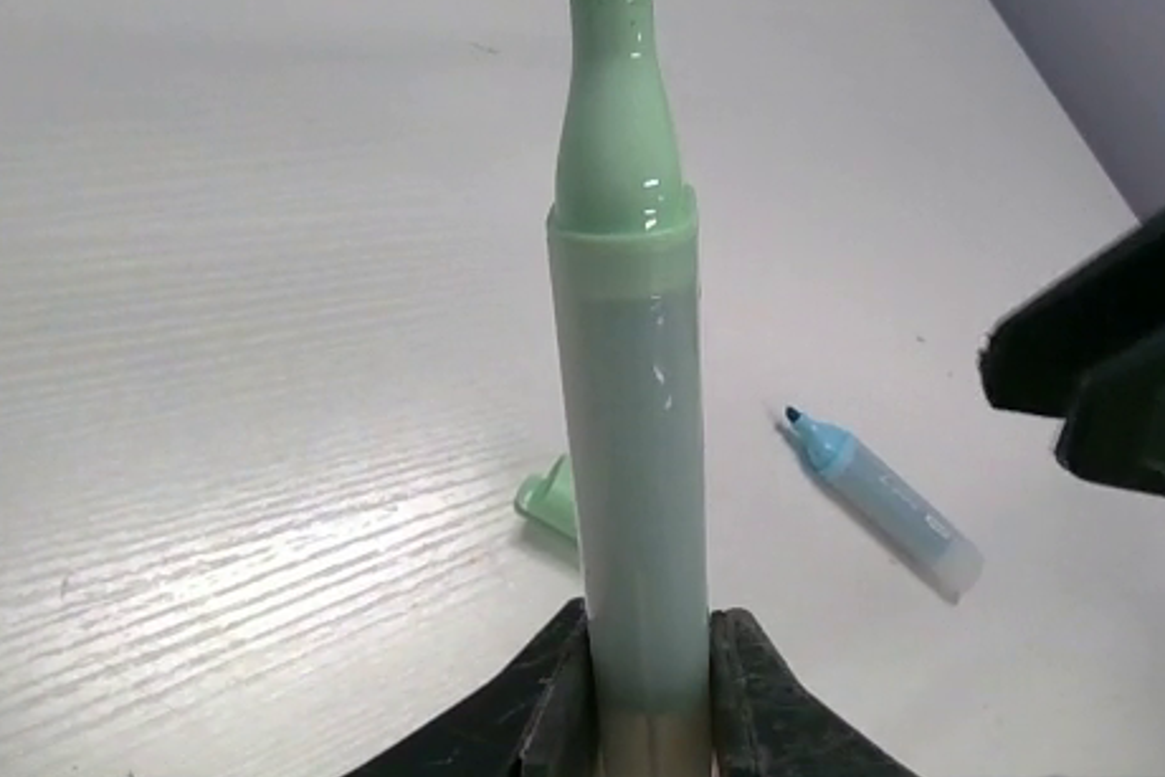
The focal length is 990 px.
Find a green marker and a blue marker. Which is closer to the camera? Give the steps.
Green marker: pixel (621, 229), depth ≈ 8.7 cm
Blue marker: pixel (935, 550), depth ≈ 39.7 cm
Comparison: 8.7 < 39.7
Closer: green marker
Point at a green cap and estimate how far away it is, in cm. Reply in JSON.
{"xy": [543, 494], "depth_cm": 31.0}
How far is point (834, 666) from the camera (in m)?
0.35
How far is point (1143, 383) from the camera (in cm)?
12.2
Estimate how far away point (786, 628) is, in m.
0.35
